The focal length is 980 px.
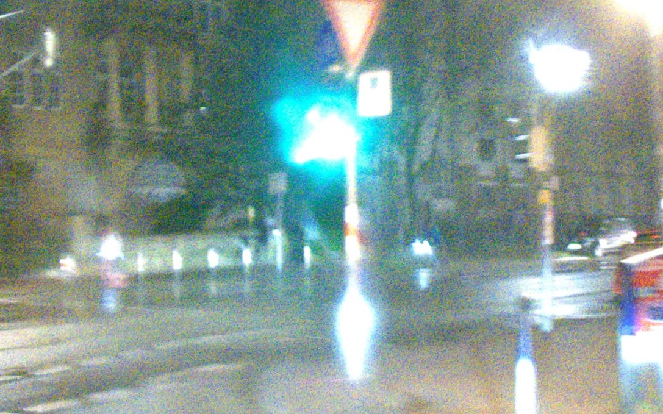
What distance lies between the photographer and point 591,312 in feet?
25.3

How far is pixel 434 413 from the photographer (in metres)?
8.15

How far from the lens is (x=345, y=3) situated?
10.4 m

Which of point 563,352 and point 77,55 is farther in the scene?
point 77,55

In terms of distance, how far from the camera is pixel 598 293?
774 cm

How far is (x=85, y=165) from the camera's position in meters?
40.5

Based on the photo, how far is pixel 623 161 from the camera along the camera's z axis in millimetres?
77765

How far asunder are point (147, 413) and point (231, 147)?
30.9m

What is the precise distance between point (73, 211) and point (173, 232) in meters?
4.59

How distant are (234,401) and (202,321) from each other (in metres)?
8.40

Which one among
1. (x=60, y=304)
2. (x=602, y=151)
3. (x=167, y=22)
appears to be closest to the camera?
(x=60, y=304)

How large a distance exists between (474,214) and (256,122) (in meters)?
26.4

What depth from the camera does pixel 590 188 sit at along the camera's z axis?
7359cm

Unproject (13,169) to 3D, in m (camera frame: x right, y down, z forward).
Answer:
(-11.62, -1.29, 35.48)

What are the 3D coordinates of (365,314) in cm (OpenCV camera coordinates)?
(35, 107, 1023)

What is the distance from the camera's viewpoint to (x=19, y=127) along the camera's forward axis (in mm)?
38426

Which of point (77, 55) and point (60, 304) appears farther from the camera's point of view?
point (77, 55)

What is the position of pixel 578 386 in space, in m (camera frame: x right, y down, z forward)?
(2.29, 1.59, 9.27)

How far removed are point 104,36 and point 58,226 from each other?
995 cm

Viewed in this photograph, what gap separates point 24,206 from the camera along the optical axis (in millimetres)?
33930

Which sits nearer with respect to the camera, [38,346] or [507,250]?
[38,346]

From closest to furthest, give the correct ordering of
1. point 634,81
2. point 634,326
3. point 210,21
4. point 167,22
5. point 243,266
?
point 634,326, point 243,266, point 167,22, point 210,21, point 634,81

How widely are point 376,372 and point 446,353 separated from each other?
5.62 feet
